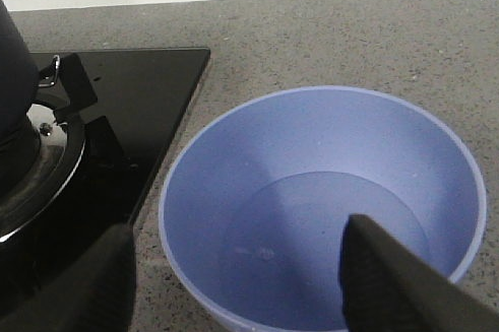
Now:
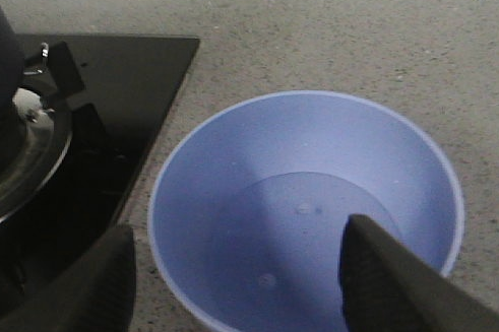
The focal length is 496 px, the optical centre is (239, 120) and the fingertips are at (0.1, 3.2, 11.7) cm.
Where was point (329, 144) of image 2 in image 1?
[344, 141]
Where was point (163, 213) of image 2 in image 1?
[174, 215]
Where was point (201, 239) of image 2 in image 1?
[215, 241]
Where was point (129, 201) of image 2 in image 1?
[143, 208]
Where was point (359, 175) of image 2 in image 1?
[376, 172]
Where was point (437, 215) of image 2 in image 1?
[460, 209]
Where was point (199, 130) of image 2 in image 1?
[208, 130]
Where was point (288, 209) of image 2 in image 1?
[304, 209]
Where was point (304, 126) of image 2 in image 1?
[316, 123]
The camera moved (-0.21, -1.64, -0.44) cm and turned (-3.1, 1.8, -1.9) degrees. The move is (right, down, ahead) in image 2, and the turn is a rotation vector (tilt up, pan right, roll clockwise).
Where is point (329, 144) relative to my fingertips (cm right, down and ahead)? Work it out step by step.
Same point in image 1: (344, 141)
Lens distortion: small
Corrected for the turn = (344, 141) rotated by (3.1, -1.8, 1.9) degrees = (327, 117)
Disparity in y = 117 - 144 = -27 px
Pixels from centre = 117 - 120 = -3 px
Depth = (focal length * move down - pixels from centre * move ahead) / disparity = (496 * (-1.64) - (-3) * (-0.44)) / (-27) = (-813.44 - 1.32) / (-27) = -814.76 / (-27) = 30.2 cm
Right of the camera = (x - centre x) * depth / focal length = (329 - 239) * 30.2 / 496 = 5.5 cm
Down from the camera = (y - centre y) * depth / focal length = (144 - 120) * 30.2 / 496 = 1.5 cm
Offset = (right, down, depth) - fingertips = (5.5, 1.5, 30.2) - (0.1, 3.2, 11.7) = (5.4, -1.7, 18.5) cm
Would closing now pinch that exact spot? no
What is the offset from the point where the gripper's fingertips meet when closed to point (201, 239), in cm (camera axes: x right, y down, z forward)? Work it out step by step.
Same point in image 1: (215, 241)
Lens distortion: small
Corrected for the turn = (215, 241) rotated by (3.1, -1.8, 1.9) degrees = (196, 212)
Disparity in y = 212 - 239 = -27 px
Pixels from centre = 212 - 120 = 92 px
Depth = (focal length * move down - pixels from centre * move ahead) / disparity = (496 * (-1.64) - 92 * (-0.44)) / (-27) = (-813.44 - (-40.48)) / (-27) = -772.96 / (-27) = 28.6 cm
Right of the camera = (x - centre x) * depth / focal length = (201 - 239) * 28.6 / 496 = -2.2 cm
Down from the camera = (y - centre y) * depth / focal length = (239 - 120) * 28.6 / 496 = 6.9 cm
Offset = (right, down, depth) - fingertips = (-2.2, 6.9, 28.6) - (0.1, 3.2, 11.7) = (-2.3, 3.7, 16.9) cm
Would closing now pinch that exact spot? no
